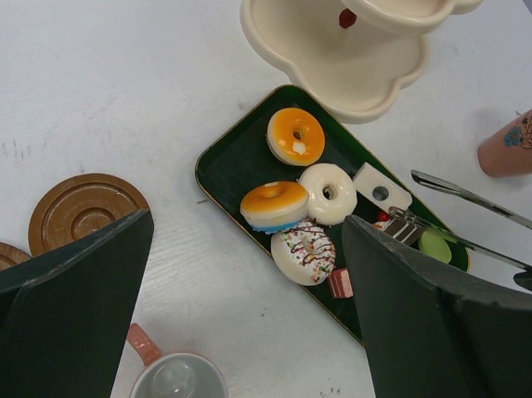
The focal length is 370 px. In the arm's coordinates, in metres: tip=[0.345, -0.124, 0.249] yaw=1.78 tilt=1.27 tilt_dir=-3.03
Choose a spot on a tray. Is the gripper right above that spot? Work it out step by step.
Tray: at (238, 163)
Spot straight below the gripper: (188, 279)
Gap right in the image ≈ 0.045 m
Gap up in the image ≈ 0.127 m
Image right, in the arm's axes = (cos(yaw), sin(yaw)) = (cos(1.78), sin(1.78)) = (-0.208, 0.978)
Image up, in the arm's axes = (-sin(yaw), cos(yaw)) = (-0.978, -0.208)
Move = gap right × image right + gap up × image up = 0.045 × (-0.208, 0.978) + 0.127 × (-0.978, -0.208) = (-0.134, 0.018) m
Target = tip + move = (0.345, -0.124) + (-0.134, 0.018) = (0.211, -0.106) m
Length of the move = √((-0.134)² + 0.018²) = 0.135 m
Lined up (within 0.02 m)? 0.135 ≥ 0.02, so no
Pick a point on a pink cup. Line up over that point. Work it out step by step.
Pink cup: at (523, 147)
Spot straight below the gripper: (188, 279)
Gap right in the image ≈ 0.387 m
Gap up in the image ≈ 0.163 m
Image right, in the arm's axes = (cos(yaw), sin(yaw)) = (cos(1.78), sin(1.78)) = (-0.208, 0.978)
Image up, in the arm's axes = (-sin(yaw), cos(yaw)) = (-0.978, -0.208)
Move = gap right × image right + gap up × image up = 0.387 × (-0.208, 0.978) + 0.163 × (-0.978, -0.208) = (-0.240, 0.345) m
Target = tip + move = (0.345, -0.124) + (-0.240, 0.345) = (0.105, 0.221) m
Length of the move = √((-0.240)² + 0.345²) = 0.420 m
Lined up already (within 0.02 m)? 0.420 ≥ 0.02, so no
